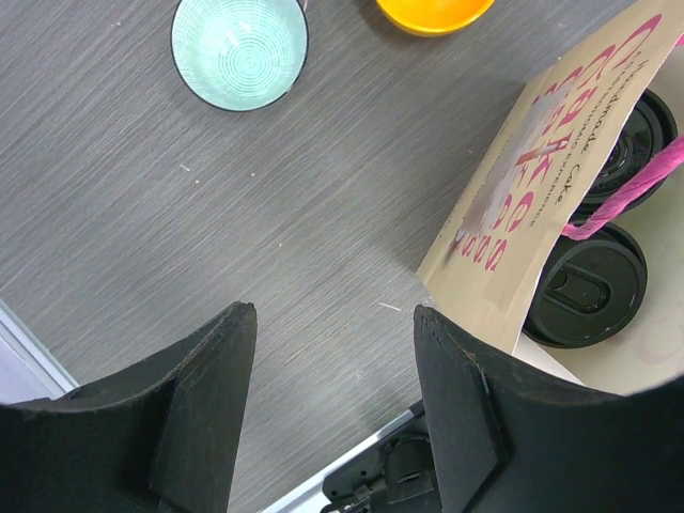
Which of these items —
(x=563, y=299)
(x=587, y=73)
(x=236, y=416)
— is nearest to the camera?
(x=236, y=416)

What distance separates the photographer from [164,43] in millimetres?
391

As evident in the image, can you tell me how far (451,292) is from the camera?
262 mm

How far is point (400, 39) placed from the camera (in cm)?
38.5

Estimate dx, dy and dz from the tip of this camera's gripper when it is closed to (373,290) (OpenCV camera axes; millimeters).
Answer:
(34, 13, 272)

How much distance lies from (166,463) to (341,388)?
1.249 ft

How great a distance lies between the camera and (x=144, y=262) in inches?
16.67

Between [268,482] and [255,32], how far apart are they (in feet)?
1.496

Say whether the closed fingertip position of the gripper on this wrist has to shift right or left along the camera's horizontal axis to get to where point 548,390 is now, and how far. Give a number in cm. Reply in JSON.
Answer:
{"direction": "right", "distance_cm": 3.9}

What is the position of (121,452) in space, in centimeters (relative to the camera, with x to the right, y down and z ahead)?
(-3.1, 2.7, 5.8)

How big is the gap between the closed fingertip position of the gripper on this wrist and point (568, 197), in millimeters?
97

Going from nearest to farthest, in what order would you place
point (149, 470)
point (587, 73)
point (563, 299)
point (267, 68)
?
point (149, 470) < point (587, 73) < point (563, 299) < point (267, 68)

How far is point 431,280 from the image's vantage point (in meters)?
0.346

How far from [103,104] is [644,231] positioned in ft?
1.568

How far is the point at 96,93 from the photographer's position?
0.400 meters

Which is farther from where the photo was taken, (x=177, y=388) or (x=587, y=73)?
(x=587, y=73)

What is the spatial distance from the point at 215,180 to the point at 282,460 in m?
0.304

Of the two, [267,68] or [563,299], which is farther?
[267,68]

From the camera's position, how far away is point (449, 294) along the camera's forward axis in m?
0.266

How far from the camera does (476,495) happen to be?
3.27 inches

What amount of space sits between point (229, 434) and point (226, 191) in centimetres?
32.9

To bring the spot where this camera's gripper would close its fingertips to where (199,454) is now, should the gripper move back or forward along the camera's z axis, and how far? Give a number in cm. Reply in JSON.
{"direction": "back", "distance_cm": 6.0}

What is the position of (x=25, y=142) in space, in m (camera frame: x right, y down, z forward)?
(-0.313, -0.114, 0.409)

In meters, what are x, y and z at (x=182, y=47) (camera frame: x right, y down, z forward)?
(-0.133, -0.174, 0.343)

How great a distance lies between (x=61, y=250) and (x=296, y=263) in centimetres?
24.2

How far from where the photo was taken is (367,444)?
0.448 m

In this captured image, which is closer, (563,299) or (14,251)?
(563,299)
